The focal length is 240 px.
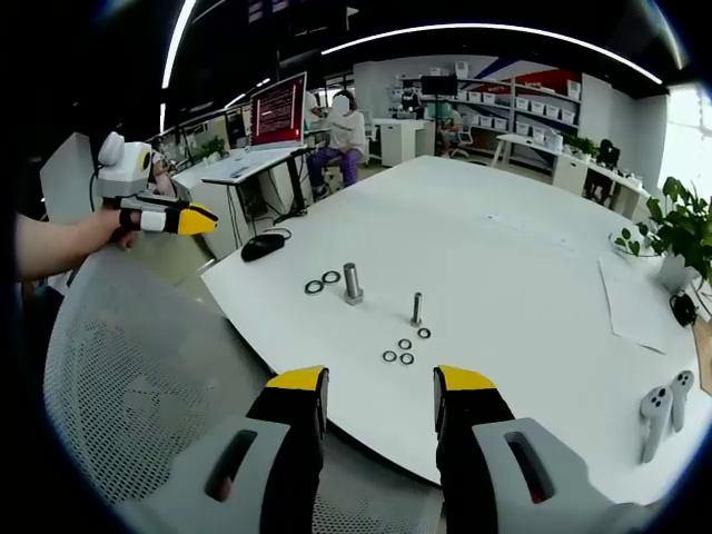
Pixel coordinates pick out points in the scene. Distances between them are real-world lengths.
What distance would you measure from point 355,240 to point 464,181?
55.3cm

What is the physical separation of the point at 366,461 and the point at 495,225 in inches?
22.51

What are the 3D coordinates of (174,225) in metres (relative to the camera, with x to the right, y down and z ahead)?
(-0.234, -0.047, 0.201)

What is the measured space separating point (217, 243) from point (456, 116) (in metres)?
4.503

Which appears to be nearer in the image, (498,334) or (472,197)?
(498,334)

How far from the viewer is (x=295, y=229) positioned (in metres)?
0.586

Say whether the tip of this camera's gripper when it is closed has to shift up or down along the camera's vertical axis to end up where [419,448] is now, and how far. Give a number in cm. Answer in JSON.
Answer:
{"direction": "down", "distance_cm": 14.2}

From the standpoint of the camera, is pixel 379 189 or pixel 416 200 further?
pixel 379 189

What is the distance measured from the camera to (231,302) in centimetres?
38.7

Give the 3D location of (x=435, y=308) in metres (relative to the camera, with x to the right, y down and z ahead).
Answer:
(0.098, 0.067, 0.350)

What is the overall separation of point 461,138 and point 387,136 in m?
1.718

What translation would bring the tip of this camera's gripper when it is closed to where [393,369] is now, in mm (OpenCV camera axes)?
(15, 77, 149)

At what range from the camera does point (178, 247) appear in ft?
6.962

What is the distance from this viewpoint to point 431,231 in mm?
529

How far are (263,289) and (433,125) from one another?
4369 mm

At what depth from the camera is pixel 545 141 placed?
2.187m

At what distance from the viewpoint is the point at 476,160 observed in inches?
159.01

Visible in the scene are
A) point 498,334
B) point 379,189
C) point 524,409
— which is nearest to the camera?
point 524,409

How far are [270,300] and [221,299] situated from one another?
0.118 metres

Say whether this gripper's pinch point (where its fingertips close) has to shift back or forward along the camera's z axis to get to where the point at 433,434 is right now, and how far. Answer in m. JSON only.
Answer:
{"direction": "forward", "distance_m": 0.076}

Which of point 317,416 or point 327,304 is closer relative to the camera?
point 317,416

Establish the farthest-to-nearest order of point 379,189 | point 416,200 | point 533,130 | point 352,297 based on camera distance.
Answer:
1. point 533,130
2. point 379,189
3. point 416,200
4. point 352,297

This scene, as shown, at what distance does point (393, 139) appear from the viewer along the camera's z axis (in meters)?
3.436

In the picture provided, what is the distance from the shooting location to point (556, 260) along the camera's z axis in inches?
16.26

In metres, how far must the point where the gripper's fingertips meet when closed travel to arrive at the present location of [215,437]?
0.103

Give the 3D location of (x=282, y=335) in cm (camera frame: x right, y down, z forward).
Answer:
(-13.7, 10.6, 32.7)

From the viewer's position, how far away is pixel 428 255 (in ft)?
1.507
